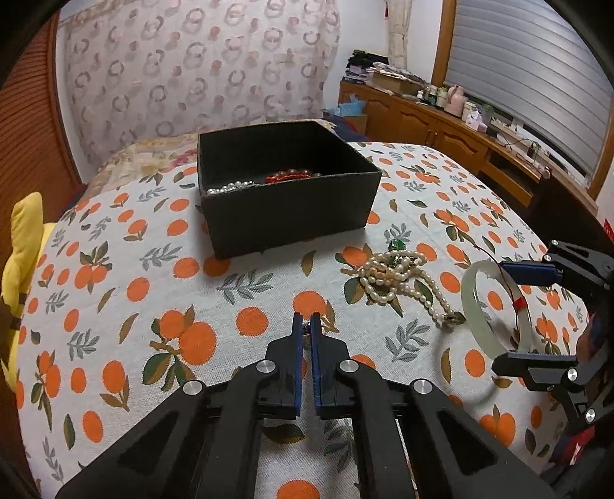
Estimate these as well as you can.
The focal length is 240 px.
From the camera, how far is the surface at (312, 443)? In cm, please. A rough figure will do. 9
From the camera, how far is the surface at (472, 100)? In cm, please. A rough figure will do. 113
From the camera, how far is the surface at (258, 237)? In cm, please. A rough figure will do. 16
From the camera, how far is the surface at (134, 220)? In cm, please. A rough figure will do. 19
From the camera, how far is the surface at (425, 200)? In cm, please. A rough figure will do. 25
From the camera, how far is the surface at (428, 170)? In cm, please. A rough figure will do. 32
